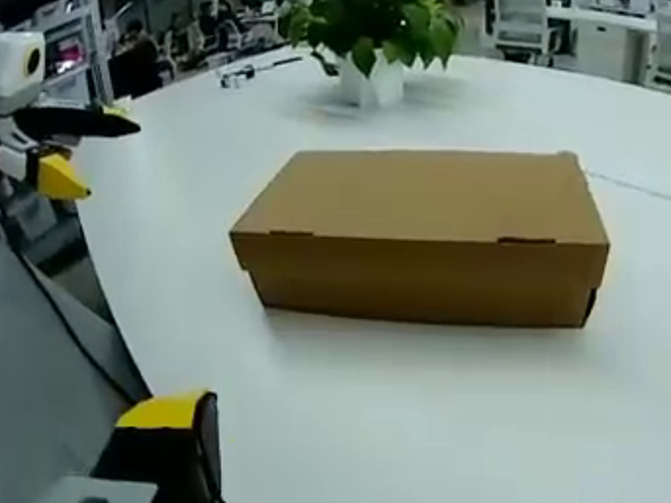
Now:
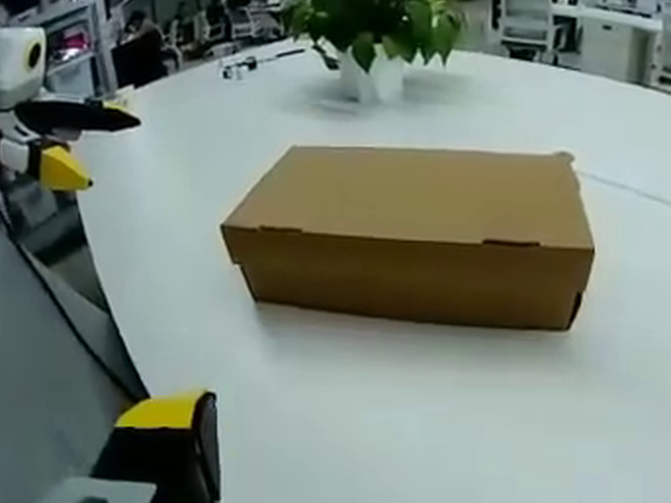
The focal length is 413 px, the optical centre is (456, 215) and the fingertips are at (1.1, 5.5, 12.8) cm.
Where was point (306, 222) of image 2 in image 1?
[316, 225]
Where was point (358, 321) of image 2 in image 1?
[368, 324]
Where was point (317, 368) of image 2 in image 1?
[329, 372]
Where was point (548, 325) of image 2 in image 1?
[562, 323]
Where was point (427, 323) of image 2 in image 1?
[438, 324]
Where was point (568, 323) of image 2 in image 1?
[582, 320]
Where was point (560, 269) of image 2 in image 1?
[575, 266]
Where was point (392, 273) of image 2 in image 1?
[404, 274]
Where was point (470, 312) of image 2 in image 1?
[483, 312]
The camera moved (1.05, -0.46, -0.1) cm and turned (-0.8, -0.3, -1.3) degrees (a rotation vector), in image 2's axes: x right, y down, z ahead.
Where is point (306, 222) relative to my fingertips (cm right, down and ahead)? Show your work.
In image 1: (316, 225)
Lens distortion: too large to triangulate
Depth ≈ 30.6 cm
Right of the camera ≈ -11.6 cm
Down from the camera ≈ 0.5 cm
Offset = (right, down, depth) - fingertips = (-11.6, 0.5, 30.6) - (1.1, 5.5, 12.8) = (-12.7, -5.0, 17.8) cm
Between the fingers? no
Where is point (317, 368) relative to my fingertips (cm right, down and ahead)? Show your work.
In image 1: (329, 372)
Lens distortion: too large to triangulate
Depth ≈ 29.7 cm
Right of the camera ≈ -10.9 cm
Down from the camera ≈ 12.1 cm
Offset = (right, down, depth) - fingertips = (-10.9, 12.1, 29.7) - (1.1, 5.5, 12.8) = (-12.0, 6.6, 16.9) cm
Between the fingers? no
